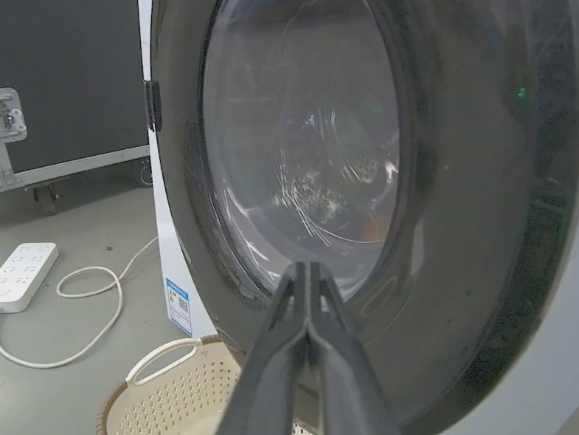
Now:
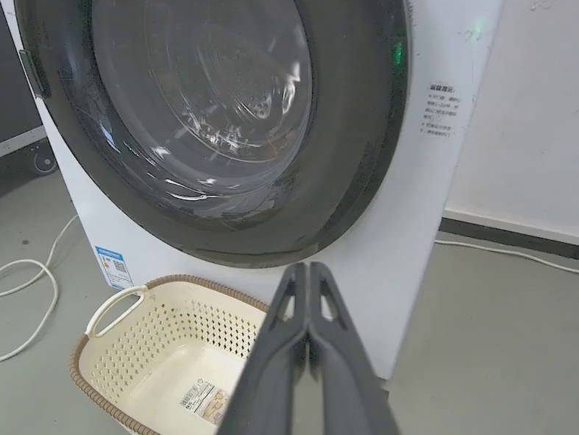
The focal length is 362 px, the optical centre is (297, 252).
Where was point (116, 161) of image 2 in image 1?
[205, 208]
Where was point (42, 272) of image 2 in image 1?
[113, 284]
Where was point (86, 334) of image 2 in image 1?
[126, 380]
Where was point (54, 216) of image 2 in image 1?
[141, 230]
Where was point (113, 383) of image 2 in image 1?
out of view
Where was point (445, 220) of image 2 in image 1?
hidden
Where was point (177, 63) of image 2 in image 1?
[294, 122]
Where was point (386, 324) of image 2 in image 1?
out of view
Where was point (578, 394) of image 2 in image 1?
out of view
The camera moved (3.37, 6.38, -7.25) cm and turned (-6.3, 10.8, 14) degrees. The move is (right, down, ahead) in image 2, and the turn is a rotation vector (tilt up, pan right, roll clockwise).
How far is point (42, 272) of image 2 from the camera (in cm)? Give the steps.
In image 1: (113, 284)
Lens distortion: small
Without the rotation = (113, 284) rotated by (6.3, -10.8, -14) degrees = (31, 303)
Disparity in y = 303 - 272 = 31 px
Pixels from centre = 303 - 252 = 51 px
Depth = (focal length · move down - pixels from centre · move ahead) / disparity = (362 · 6.38 - 51 · (-7.25)) / 31 = (2309.56 - (-369.75)) / 31 = 2679.31 / 31 = 86.4 cm
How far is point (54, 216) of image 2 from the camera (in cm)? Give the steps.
In image 1: (141, 230)
Lens distortion: small
Without the rotation = (141, 230) rotated by (6.3, -10.8, -14) degrees = (45, 237)
Disparity in y = 237 - 216 = 21 px
Pixels from centre = 237 - 252 = -15 px
Depth = (focal length · move down - pixels from centre · move ahead) / disparity = (362 · 6.38 - (-15) · (-7.25)) / 21 = (2309.56 - 108.75) / 21 = 2200.81 / 21 = 104.8 cm
